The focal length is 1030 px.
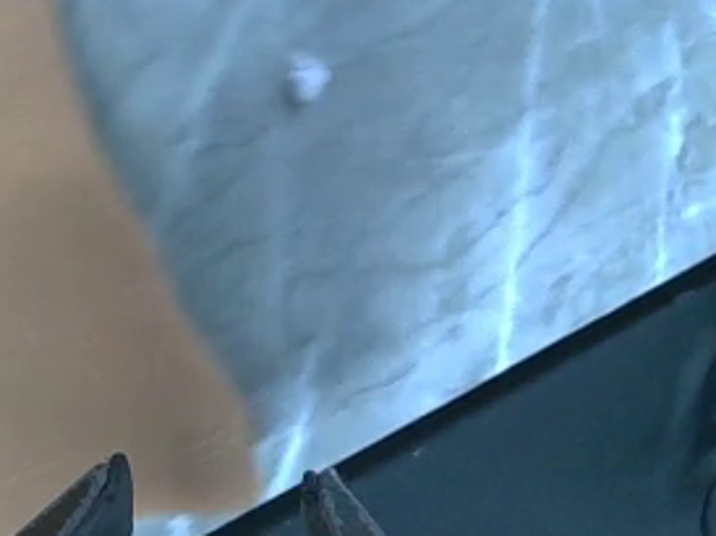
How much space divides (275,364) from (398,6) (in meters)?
0.067

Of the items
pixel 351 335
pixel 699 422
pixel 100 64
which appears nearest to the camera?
pixel 100 64

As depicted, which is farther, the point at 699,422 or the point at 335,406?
the point at 699,422

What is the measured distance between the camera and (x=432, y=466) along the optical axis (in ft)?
0.697

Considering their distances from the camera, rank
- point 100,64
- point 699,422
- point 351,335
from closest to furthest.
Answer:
point 100,64 → point 351,335 → point 699,422

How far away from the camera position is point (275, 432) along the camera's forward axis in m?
0.195

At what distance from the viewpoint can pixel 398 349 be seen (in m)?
0.203

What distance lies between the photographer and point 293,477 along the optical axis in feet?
0.657

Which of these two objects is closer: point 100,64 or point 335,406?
point 100,64

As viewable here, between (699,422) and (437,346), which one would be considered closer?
(437,346)

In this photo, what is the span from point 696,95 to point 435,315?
0.230 ft

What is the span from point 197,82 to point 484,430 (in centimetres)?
9.5

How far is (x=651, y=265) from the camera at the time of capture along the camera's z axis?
22.6 cm

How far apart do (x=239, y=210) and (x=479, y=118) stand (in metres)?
0.050

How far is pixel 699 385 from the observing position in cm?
24.0

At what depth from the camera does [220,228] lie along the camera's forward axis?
0.590ft

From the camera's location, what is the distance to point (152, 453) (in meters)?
0.185

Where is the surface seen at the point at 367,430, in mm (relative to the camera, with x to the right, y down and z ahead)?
(2, 33, 205)

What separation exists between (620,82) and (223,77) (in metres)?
0.082

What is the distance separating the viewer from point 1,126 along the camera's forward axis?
0.522 feet

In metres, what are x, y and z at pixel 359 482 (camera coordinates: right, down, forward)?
(0.000, 0.043, 0.206)

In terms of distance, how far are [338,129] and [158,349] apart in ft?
0.165

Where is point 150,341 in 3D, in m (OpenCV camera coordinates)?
(-0.037, 0.013, 0.179)
